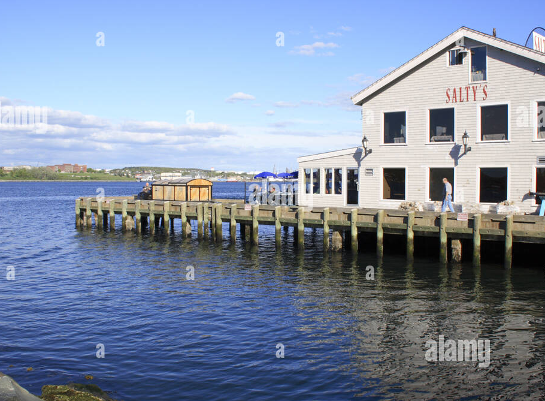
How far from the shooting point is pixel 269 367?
483 inches

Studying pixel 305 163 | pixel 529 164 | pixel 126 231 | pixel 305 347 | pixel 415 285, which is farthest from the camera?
pixel 126 231

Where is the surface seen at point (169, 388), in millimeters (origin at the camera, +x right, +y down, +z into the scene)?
(-1962, 3593, 11146)

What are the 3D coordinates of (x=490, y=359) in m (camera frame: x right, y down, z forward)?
(4.71, 3.45, 12.55)

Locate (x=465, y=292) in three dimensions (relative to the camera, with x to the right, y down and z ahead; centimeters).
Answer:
(650, 310, 1961)

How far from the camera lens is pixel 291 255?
95.8 ft

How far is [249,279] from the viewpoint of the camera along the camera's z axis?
23.0 meters

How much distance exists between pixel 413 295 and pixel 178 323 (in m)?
7.89

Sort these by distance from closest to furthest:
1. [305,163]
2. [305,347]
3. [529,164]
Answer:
1. [305,347]
2. [529,164]
3. [305,163]

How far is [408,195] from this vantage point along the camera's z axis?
2949 cm

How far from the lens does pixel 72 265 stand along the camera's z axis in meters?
27.6

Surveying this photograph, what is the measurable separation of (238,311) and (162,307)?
2.47 metres

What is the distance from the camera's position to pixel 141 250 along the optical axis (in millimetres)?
31943

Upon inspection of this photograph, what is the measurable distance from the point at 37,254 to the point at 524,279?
79.1 feet

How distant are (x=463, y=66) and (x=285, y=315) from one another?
16890 mm

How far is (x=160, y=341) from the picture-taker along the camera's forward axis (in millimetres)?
14422

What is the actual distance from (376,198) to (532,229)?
10043 millimetres

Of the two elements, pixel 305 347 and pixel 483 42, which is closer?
pixel 305 347

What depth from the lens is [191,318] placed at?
55.1ft

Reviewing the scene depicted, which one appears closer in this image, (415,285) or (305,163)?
(415,285)

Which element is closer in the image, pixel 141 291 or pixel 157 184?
pixel 141 291

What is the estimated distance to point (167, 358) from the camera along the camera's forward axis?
13.0 metres

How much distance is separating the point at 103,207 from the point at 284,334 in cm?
2963
